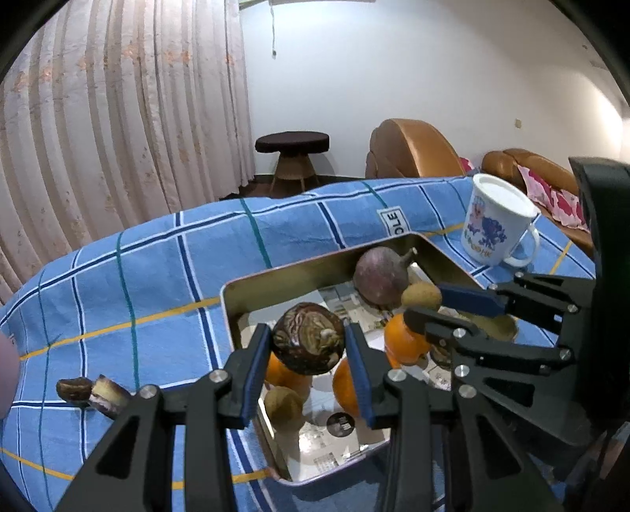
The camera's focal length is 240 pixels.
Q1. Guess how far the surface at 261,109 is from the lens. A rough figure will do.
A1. 190 centimeters

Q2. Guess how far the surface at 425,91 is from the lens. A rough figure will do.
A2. 161 centimeters

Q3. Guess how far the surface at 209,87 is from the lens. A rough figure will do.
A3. 129 centimeters

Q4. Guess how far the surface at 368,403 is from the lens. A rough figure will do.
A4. 7 centimeters

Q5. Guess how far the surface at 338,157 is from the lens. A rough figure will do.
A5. 217 centimeters

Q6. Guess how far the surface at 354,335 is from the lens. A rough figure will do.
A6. 10 centimeters

